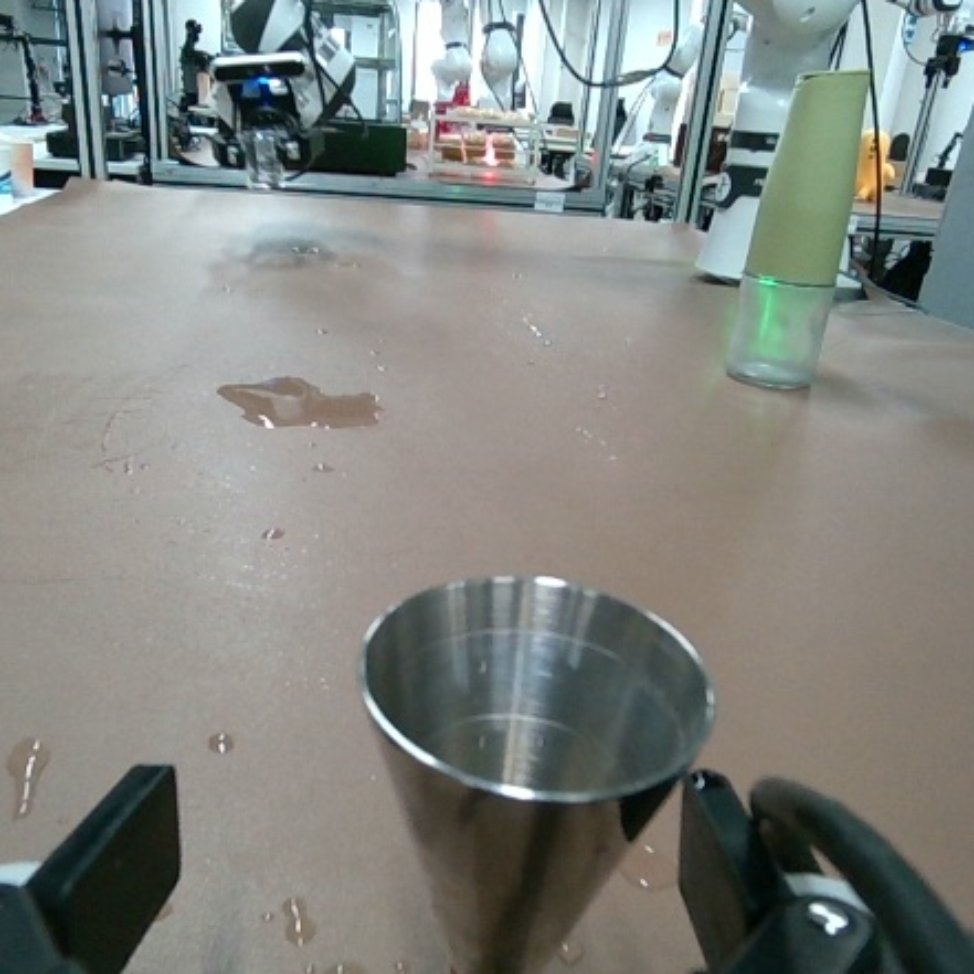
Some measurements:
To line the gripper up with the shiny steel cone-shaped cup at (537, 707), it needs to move 2.0 centimetres right.
